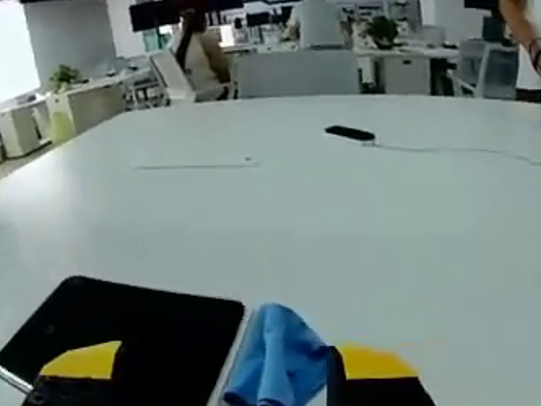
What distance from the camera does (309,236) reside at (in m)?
0.413

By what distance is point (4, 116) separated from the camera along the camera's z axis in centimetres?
371.1

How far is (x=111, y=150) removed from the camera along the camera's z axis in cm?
85.1

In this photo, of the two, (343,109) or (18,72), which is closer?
(343,109)

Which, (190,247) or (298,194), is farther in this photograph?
(298,194)

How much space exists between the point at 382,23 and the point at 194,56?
6.430ft

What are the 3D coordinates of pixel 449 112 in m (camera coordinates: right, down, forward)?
(0.509, -0.242, 0.845)

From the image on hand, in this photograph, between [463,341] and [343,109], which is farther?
[343,109]

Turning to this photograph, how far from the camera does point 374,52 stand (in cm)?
273.1

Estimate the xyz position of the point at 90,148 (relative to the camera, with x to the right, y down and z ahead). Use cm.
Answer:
(-53.0, -16.3, 90.8)

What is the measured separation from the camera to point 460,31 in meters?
4.668

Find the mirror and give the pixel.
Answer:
[142, 333]

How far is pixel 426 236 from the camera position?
0.385 meters

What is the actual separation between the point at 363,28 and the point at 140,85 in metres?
3.086

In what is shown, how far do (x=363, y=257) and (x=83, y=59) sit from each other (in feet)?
22.166

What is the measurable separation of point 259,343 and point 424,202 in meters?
0.320

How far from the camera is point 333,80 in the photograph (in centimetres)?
114.2

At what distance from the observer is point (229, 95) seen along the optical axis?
2311 mm
